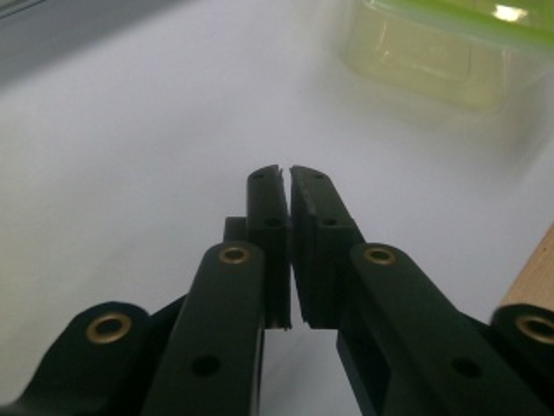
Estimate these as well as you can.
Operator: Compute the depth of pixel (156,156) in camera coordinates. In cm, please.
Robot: 15.5cm
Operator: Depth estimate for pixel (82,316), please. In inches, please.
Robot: 2.5in
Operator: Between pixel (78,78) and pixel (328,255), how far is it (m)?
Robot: 0.150m
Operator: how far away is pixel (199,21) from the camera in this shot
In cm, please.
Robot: 19.6cm
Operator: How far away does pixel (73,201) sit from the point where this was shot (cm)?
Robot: 14.0cm
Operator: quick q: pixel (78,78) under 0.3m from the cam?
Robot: Yes
